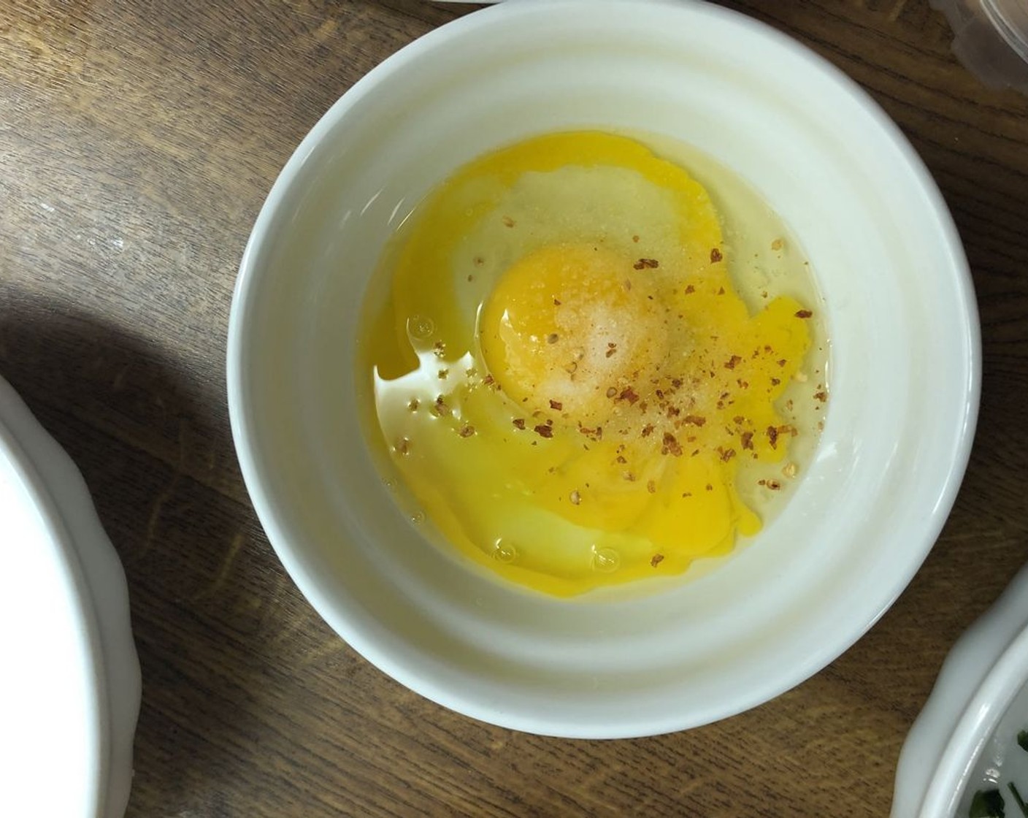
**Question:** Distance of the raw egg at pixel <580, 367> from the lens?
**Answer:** 22.8 cm

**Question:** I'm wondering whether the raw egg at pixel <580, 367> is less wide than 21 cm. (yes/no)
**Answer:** Yes

